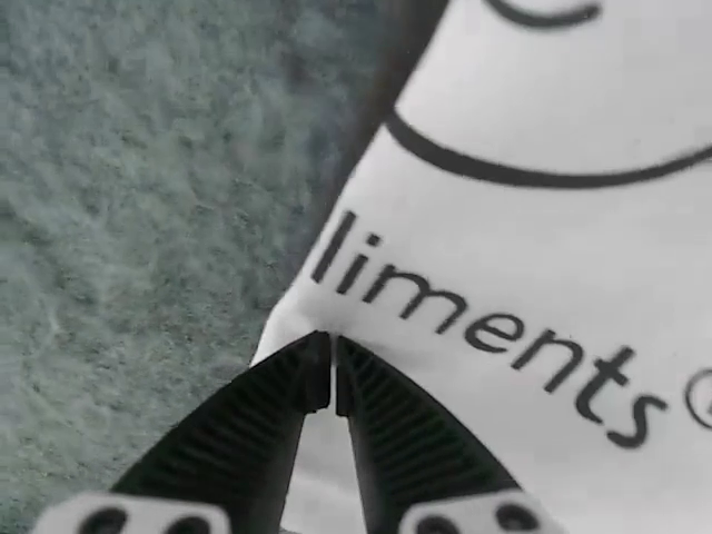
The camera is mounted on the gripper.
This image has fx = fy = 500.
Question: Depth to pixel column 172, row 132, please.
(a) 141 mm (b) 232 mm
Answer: a

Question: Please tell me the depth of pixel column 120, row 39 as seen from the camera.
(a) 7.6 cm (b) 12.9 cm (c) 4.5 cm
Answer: b

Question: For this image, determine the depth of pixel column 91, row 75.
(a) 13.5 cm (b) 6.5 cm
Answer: a

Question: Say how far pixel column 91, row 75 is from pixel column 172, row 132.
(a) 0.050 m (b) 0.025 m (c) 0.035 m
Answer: b

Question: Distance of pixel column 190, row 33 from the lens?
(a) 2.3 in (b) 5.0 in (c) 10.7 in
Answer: b

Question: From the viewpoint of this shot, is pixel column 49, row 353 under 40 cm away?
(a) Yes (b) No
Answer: a

